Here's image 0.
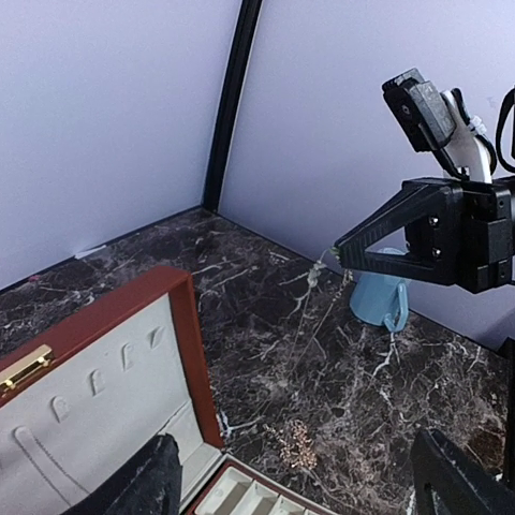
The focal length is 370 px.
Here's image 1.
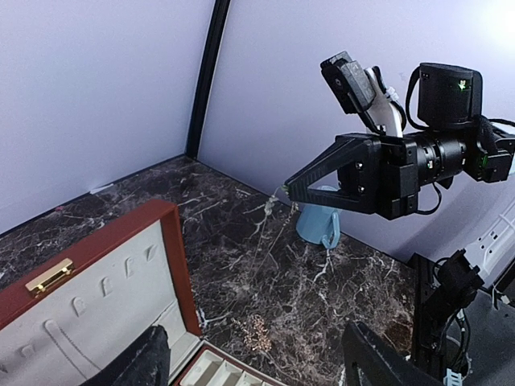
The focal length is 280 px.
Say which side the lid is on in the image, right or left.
Left

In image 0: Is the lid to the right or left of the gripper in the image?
Left

